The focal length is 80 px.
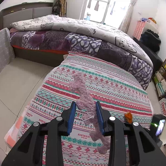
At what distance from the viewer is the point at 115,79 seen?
397mm

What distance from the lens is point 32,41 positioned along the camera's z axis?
563mm

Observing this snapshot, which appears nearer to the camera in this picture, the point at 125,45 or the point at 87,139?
the point at 87,139

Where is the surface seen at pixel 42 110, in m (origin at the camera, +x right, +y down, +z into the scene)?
(-0.146, 0.097, 0.243)

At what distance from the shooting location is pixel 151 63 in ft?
1.64

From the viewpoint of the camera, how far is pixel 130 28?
1595 mm

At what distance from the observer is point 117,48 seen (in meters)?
0.50

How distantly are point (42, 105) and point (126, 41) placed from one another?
73.6 cm

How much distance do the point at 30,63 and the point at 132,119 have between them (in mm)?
1058

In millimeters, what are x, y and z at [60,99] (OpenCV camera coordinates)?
(-84, 62, 288)

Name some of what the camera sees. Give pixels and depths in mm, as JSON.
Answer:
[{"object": "patterned cloth", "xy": [113, 86], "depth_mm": 368}, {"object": "peel", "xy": [128, 116], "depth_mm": 259}, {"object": "purple quilt", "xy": [74, 41], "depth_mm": 513}]

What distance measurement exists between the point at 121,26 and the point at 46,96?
2.47 meters

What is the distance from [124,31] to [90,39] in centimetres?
200.4

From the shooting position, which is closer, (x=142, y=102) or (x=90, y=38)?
(x=142, y=102)

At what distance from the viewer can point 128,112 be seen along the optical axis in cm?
29.4

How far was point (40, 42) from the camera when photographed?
0.55 metres

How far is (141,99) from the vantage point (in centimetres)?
34.9

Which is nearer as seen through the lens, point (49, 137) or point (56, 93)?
point (49, 137)
